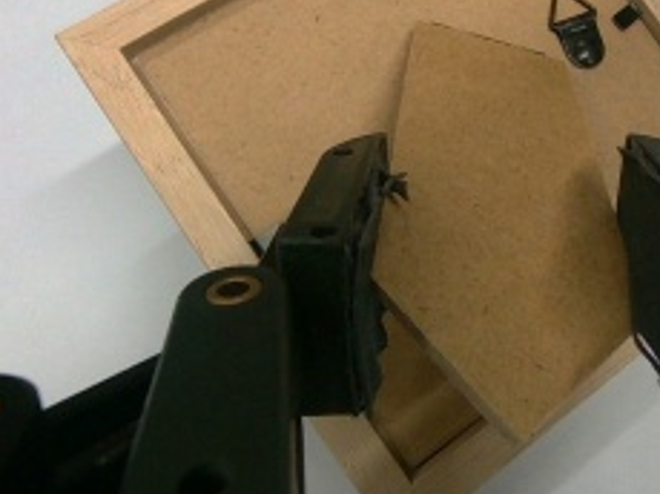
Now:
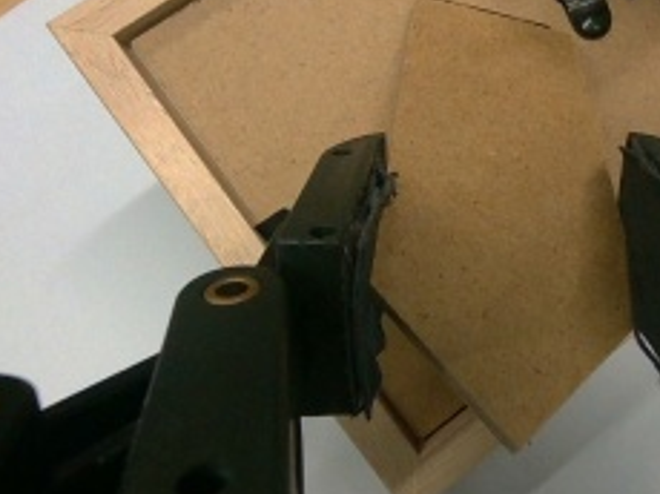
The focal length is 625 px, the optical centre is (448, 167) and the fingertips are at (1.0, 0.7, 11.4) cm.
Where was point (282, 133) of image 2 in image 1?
[282, 149]
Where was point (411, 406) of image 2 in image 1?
[402, 432]
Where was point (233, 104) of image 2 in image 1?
[234, 120]
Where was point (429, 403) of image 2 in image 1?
[420, 429]
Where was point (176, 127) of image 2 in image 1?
[176, 139]
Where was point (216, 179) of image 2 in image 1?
[214, 193]
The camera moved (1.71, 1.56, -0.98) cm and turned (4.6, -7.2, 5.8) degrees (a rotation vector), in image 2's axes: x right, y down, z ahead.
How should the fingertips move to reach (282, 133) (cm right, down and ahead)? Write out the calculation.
In image 1: (282, 149)
Lens distortion: small
With the camera's turn undone = (282, 149) rotated by (-4.6, 7.2, -5.8) degrees = (365, 212)
Disparity in x = 365 - 282 = 83 px
Pixels from centre = 365 - 448 = -83 px
Depth = (focal length × move right - pixels from centre × move ahead) / disparity = (625 × 1.71 - (-83) × (-0.98)) / 83 = (1068.75 - 81.34) / 83 = 987.41 / 83 = 11.9 cm
Right of the camera = (x - centre x) × depth / focal length = (282 - 448) × 11.9 / 625 = -3.2 cm
Down from the camera = (y - centre y) × depth / focal length = (133 - 167) × 11.9 / 625 = -0.6 cm
Offset = (right, down, depth) - fingertips = (-3.2, -0.6, 11.9) - (1.0, 0.7, 11.4) = (-4.2, -1.3, 0.5) cm
Is that point where the fingertips would close? maybe
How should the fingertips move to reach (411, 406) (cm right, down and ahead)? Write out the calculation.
In image 1: (402, 432)
Lens distortion: small
With the camera's turn undone = (402, 432) rotated by (-4.6, 7.2, -5.8) degrees = (511, 493)
Disparity in x = 511 - 411 = 100 px
Pixels from centre = 511 - 448 = 63 px
Depth = (focal length × move right - pixels from centre × move ahead) / disparity = (625 × 1.71 - 63 × (-0.98)) / 100 = (1068.75 - (-61.74)) / 100 = 1130.49 / 100 = 11.3 cm
Right of the camera = (x - centre x) × depth / focal length = (411 - 448) × 11.3 / 625 = -0.7 cm
Down from the camera = (y - centre y) × depth / focal length = (406 - 167) × 11.3 / 625 = 4.3 cm
Offset = (right, down, depth) - fingertips = (-0.7, 4.3, 11.3) - (1.0, 0.7, 11.4) = (-1.7, 3.6, -0.1) cm
Is that point where the fingertips would close? no
